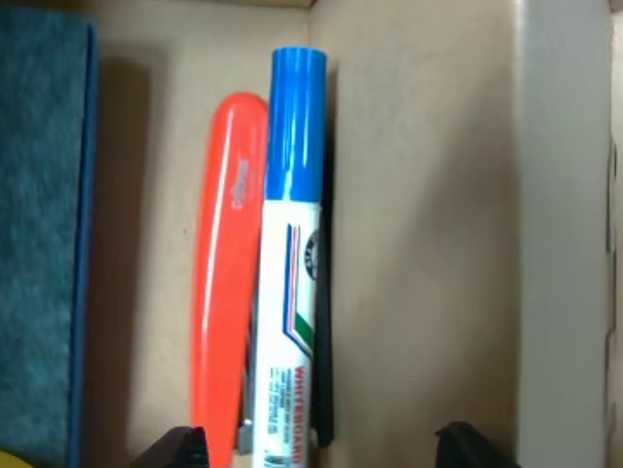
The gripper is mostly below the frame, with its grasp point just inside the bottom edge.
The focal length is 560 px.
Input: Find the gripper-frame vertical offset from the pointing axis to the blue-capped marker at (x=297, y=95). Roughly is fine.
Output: 2 inches up
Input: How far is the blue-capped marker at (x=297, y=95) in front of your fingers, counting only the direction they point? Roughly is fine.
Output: About 3 inches
